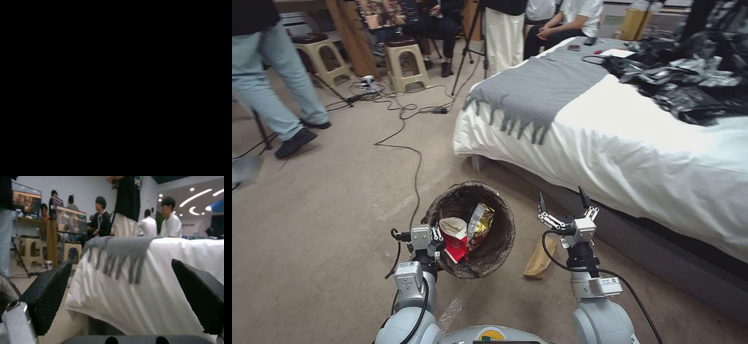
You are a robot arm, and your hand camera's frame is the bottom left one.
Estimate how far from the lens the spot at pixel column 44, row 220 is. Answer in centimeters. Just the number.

280.0

